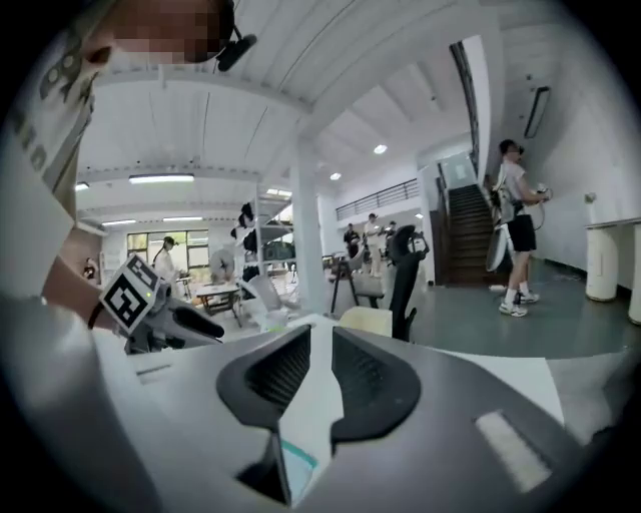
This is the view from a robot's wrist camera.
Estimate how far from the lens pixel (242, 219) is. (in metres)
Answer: Roughly 2.115 m.
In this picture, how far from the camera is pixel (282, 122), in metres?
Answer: I'd say 1.641 m.
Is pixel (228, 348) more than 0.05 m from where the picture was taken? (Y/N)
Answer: Y
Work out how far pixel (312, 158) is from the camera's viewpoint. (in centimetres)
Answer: Maybe 180.5 cm.
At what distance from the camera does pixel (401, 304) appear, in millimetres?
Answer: Around 624 mm.
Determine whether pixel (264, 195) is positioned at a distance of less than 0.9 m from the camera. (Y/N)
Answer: N
